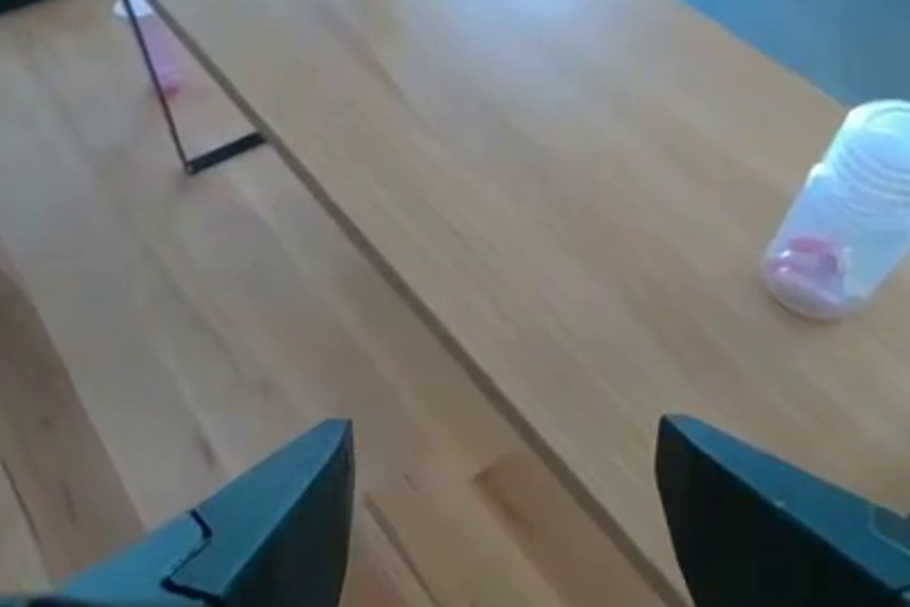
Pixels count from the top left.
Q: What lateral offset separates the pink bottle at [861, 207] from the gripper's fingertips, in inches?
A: 4.1 to the right
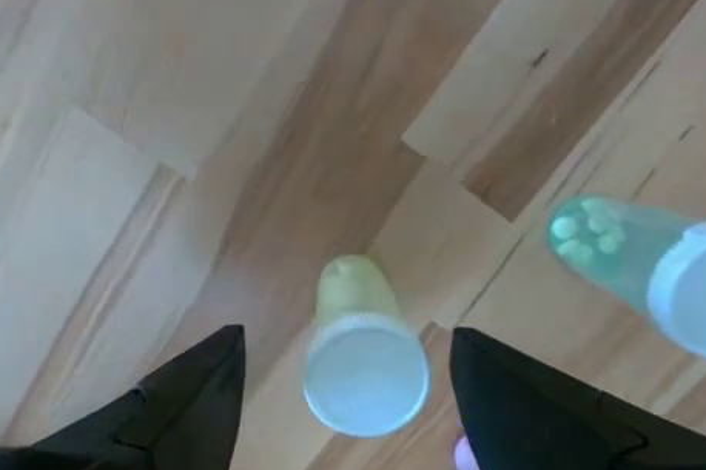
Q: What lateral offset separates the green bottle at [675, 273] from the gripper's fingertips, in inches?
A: 2.5 to the right
